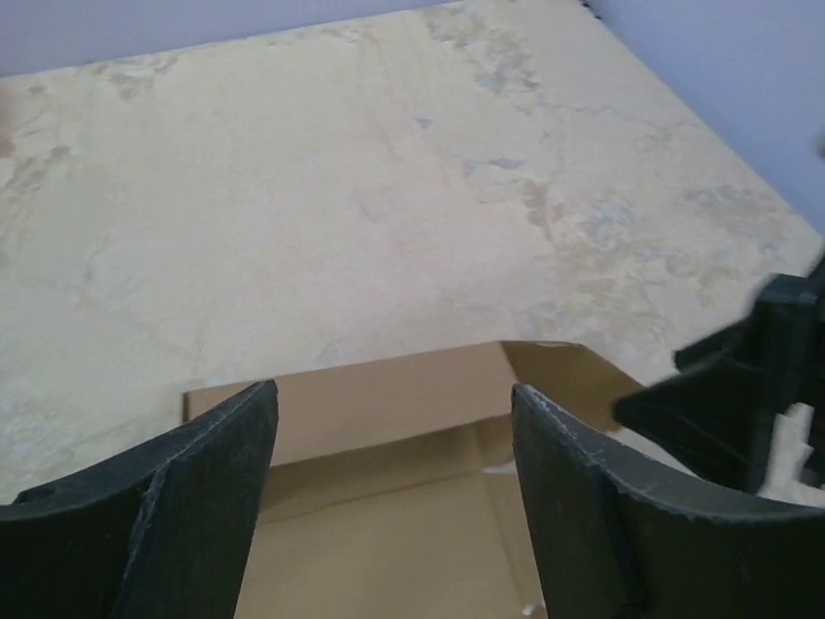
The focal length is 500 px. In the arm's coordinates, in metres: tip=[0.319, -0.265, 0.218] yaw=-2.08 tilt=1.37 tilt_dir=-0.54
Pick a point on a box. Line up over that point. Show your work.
Box: pixel (393, 512)
Where the gripper would land: (356, 509)
Offset right in the image ≈ 0.024 m
Offset up in the image ≈ -0.002 m
Image right, in the arm's axes = (cos(yaw), sin(yaw)) = (cos(-2.08), sin(-2.08)) = (-0.487, -0.873)
Image up, in the arm's axes = (-sin(yaw), cos(yaw)) = (0.873, -0.487)
Move = offset right × image right + offset up × image up = 0.024 × (-0.487, -0.873) + (-0.002) × (0.873, -0.487) = (-0.013, -0.020) m
Target = tip + move = (0.319, -0.265) + (-0.013, -0.020) = (0.306, -0.285) m
Length of the move = √((-0.013)² + (-0.020)²) = 0.024 m
Lined up already (within 0.02 m)? 0.024 ≥ 0.02, so no
